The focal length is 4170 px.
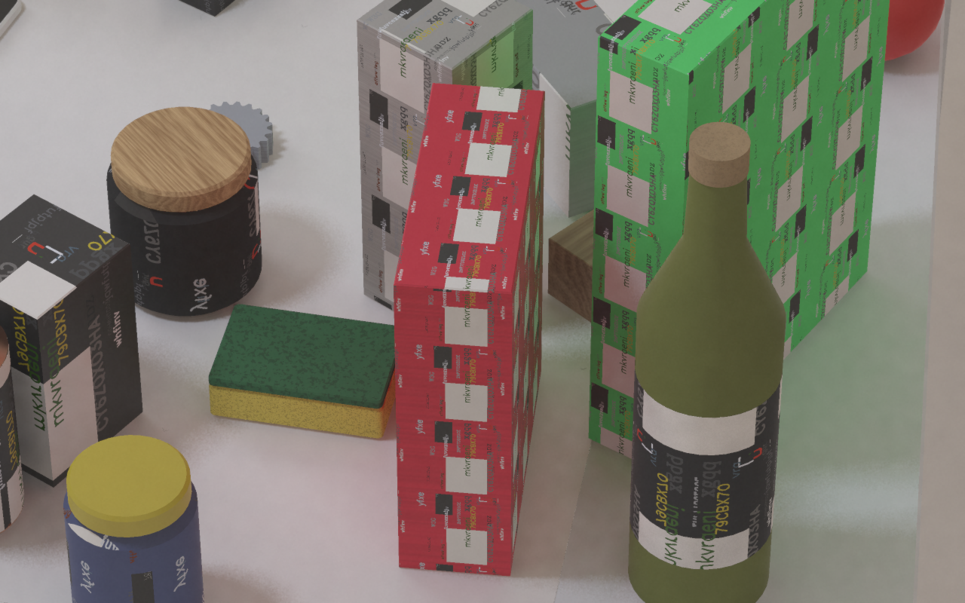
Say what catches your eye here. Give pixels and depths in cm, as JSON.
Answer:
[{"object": "sponge", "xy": [304, 371], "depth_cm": 231.7}, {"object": "jar", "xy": [133, 524], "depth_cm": 213.2}]

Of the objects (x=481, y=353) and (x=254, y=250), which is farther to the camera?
(x=254, y=250)

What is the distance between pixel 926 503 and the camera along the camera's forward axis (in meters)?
3.505

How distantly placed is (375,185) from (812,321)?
0.863 ft

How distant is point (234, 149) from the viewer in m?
2.358

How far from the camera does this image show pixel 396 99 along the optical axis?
2286 mm

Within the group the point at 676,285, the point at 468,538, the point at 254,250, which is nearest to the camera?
the point at 676,285

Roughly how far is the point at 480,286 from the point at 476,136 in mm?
118

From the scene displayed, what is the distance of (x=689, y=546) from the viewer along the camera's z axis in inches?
85.78

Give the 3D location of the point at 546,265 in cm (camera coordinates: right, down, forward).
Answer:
(3.7, -2.1, 242.7)

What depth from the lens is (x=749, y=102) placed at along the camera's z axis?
218.2cm

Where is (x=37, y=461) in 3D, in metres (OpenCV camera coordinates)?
(-0.244, 0.088, 2.285)

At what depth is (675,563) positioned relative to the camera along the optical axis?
2191mm

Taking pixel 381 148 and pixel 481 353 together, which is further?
pixel 381 148

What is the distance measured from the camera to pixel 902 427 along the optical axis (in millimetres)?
2327

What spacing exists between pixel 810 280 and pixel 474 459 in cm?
27.1

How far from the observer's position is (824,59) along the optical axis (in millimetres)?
2244

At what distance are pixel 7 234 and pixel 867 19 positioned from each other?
1.581 feet
